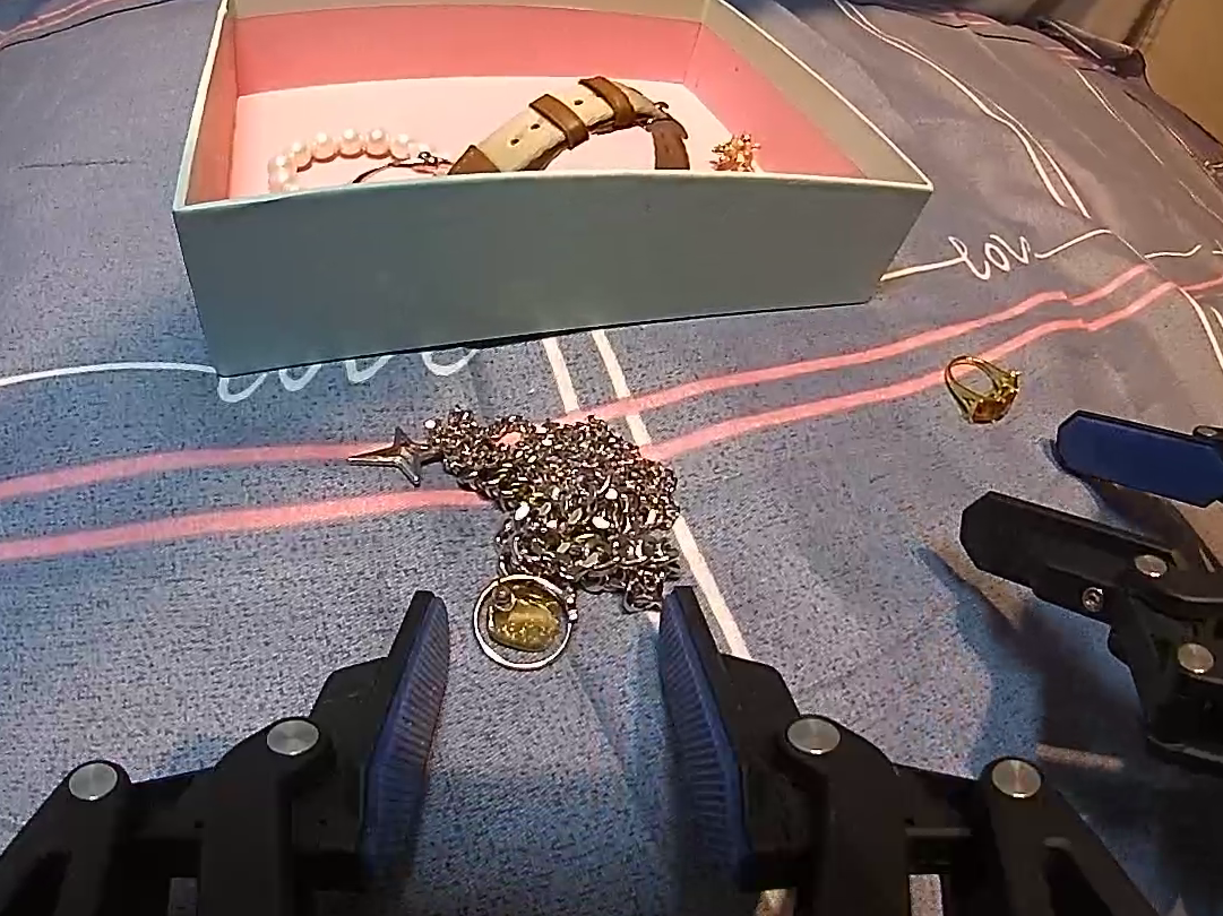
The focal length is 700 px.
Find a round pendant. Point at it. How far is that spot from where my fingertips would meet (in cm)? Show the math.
Where the fingertips would meet: at (555, 611), depth ≈ 13.1 cm
Round pendant: at (520, 627), depth ≈ 12.8 cm
Ahead = object depth − fingertip depth = 12.8 − 13.1 = -0.3 cm
Right of the fingertips ≈ -0.6 cm
Down from the fingertips ≈ 0.2 cm
Total distance = √(ahead² + right² + down²) = √((-0.3)² + (-0.6)² + 0.2²) = 0.7 cm
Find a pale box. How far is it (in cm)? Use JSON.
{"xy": [547, 251], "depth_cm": 15.3}
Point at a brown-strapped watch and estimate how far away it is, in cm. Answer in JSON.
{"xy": [558, 127], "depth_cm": 14.4}
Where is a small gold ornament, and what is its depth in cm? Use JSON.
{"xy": [739, 155], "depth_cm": 24.2}
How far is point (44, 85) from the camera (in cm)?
22.6
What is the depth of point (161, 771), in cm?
9.3
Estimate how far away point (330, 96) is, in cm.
23.1
